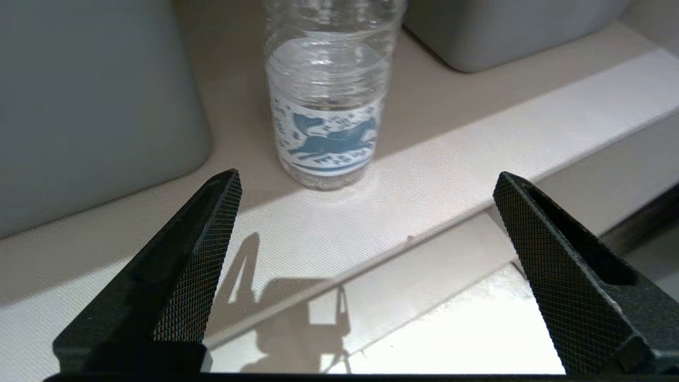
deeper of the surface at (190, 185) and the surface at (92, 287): The surface at (190, 185)
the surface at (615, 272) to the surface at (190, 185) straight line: 0.268 m
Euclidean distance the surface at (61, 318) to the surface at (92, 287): 0.022 m
